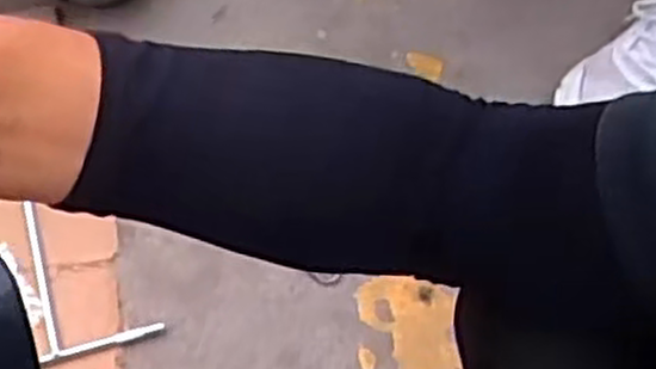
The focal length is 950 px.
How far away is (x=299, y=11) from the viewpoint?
3.172 feet

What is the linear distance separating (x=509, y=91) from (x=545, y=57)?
1.96 inches

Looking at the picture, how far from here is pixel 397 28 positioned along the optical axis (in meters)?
0.967

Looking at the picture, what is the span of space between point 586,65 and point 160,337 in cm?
47.0

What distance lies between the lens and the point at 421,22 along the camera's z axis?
974mm

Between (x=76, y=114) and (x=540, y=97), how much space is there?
0.718 metres

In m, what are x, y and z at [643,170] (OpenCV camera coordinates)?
(0.105, -0.005, 0.333)

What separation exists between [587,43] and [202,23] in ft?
1.256

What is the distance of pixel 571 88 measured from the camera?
939mm

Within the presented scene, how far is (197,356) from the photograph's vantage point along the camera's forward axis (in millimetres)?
838

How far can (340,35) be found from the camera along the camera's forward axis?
955 mm

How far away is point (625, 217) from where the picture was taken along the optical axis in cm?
33.5

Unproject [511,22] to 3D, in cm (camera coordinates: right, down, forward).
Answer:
(18.5, -16.5, 98.3)

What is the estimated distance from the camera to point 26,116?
0.292m

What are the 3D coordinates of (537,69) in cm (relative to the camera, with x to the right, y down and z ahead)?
(20.4, -11.3, 95.7)

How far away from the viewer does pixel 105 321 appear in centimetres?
80.9

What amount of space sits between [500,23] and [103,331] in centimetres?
49.7

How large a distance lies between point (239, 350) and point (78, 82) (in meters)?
0.566
